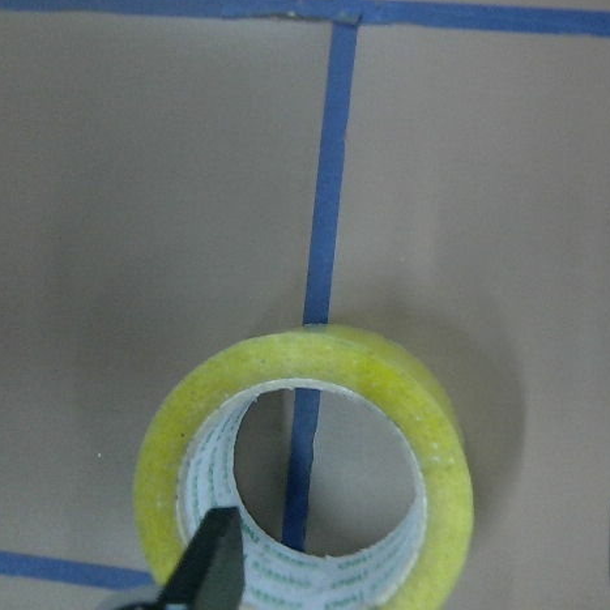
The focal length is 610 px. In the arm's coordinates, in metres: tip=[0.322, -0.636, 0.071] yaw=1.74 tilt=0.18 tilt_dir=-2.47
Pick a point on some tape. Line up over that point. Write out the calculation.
Tape: pixel (408, 571)
Going straight down, the gripper lands at: (424, 488)
Gap right in the image ≈ -0.006 m
Gap up in the image ≈ -0.026 m
Image right, in the arm's axes = (cos(yaw), sin(yaw)) = (cos(1.74), sin(1.74)) = (-0.168, 0.986)
Image up, in the arm's axes = (-sin(yaw), cos(yaw)) = (-0.986, -0.168)
Move = gap right × image right + gap up × image up = -0.006 × (-0.168, 0.986) + (-0.026) × (-0.986, -0.168) = (0.027, -0.002) m
Target = tip + move = (0.322, -0.636) + (0.027, -0.002) = (0.349, -0.638) m
Length of the move = √(0.027² + (-0.002)²) = 0.027 m
Lined up already (within 0.02 m)? 0.027 ≥ 0.02, so no
